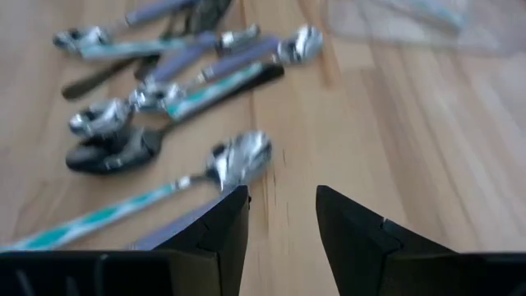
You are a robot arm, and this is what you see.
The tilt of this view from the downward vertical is 27 degrees.
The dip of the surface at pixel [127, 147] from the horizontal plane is 20 degrees.
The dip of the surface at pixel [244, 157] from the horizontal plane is 14 degrees.
